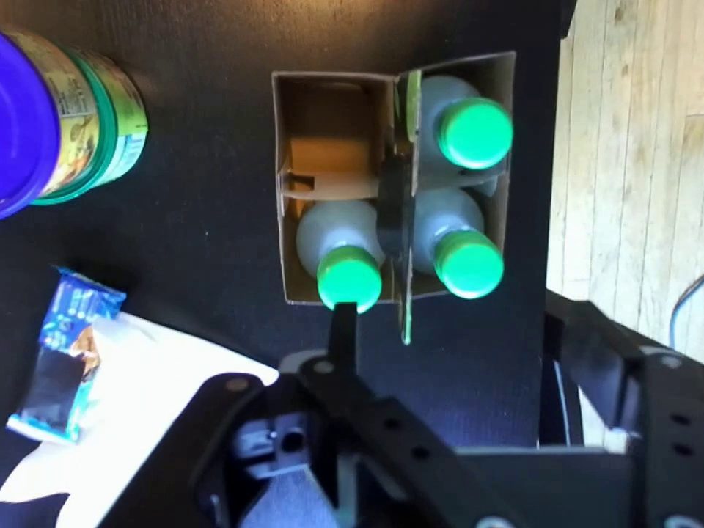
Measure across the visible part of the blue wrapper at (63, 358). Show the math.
Actual size: about 4.1 cm
Endpoints: (38, 350), (97, 369)
Size in the image = sqrt((97 - 38)^2 + (369 - 350)^2) = 62 px
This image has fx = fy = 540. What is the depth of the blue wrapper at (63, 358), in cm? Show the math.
Depth = focal length * actual size / size in the image = 540 * 4.1 / 62 = 35.7 cm
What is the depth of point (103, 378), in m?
0.38
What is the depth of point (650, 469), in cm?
8.1
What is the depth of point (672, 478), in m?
0.08
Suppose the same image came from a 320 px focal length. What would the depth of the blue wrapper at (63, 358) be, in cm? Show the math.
Depth = focal length * actual size / size in the image = 320 * 4.1 / 62 = 21.2 cm
